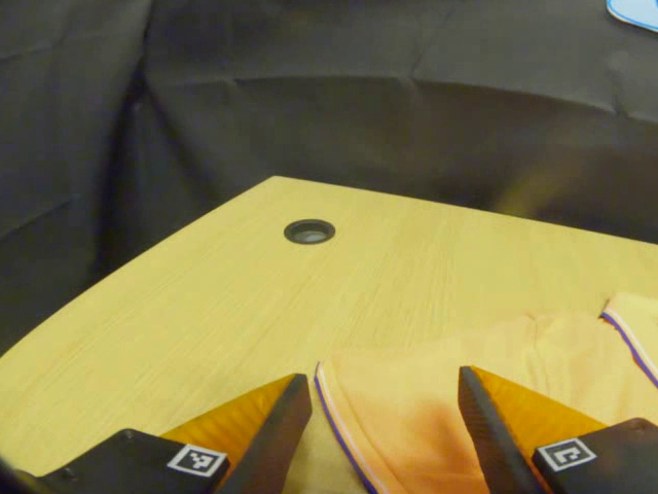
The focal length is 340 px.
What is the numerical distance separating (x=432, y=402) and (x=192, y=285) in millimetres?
215

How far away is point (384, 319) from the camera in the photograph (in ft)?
0.765

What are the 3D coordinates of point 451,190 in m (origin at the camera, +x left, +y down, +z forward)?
(-0.185, -0.096, 0.465)

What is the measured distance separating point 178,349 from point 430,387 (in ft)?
0.556

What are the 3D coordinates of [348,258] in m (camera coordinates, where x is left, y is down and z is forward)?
(-0.018, 0.013, 0.308)

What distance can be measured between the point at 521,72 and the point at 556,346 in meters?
0.403

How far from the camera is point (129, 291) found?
258 mm

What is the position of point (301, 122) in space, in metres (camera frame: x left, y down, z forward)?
(0.051, -0.232, 0.511)

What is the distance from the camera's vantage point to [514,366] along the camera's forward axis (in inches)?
7.04

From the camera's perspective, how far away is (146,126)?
658 mm

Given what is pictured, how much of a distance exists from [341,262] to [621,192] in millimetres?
424

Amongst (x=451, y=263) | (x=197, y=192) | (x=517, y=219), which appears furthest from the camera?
(x=197, y=192)

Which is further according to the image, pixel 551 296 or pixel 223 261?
pixel 223 261

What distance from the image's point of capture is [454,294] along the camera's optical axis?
25.3 cm

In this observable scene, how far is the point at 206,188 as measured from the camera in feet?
2.120

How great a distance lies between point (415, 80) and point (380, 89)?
5.6 centimetres

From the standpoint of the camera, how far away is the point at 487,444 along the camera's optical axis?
8.6 centimetres

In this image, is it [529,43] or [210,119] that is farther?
[210,119]

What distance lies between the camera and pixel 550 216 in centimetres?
40.8

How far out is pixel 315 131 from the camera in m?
0.509

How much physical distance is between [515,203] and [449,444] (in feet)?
1.339

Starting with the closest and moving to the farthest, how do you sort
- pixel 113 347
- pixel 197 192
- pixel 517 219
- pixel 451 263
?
pixel 113 347 < pixel 451 263 < pixel 517 219 < pixel 197 192

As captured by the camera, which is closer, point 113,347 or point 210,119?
point 113,347
